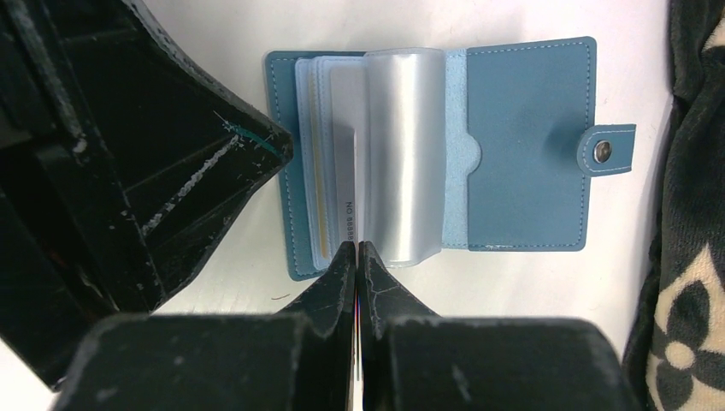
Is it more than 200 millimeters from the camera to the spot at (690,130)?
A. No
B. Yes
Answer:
B. Yes
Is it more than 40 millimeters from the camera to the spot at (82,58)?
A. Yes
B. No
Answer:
A. Yes
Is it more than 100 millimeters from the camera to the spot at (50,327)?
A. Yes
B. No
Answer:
B. No
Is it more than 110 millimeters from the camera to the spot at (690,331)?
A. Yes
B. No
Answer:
A. Yes
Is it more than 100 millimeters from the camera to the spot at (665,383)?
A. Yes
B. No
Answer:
A. Yes
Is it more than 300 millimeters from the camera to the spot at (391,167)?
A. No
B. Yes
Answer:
A. No
